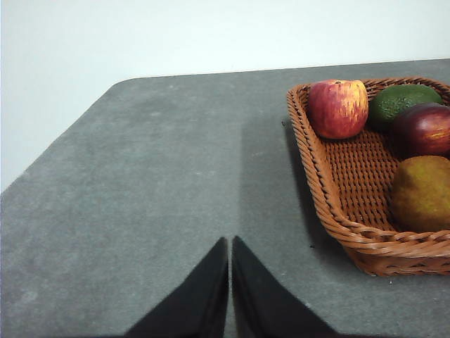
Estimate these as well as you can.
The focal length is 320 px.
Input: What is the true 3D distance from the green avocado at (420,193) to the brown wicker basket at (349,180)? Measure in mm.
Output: 91 millimetres
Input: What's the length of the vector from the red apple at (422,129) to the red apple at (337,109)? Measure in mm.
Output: 85 millimetres
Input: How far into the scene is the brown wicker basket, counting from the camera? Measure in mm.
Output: 327 millimetres
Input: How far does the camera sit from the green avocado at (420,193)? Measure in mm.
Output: 239 millimetres
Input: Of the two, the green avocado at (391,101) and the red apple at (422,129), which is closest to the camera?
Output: The red apple
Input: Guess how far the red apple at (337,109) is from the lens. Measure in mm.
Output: 359 millimetres
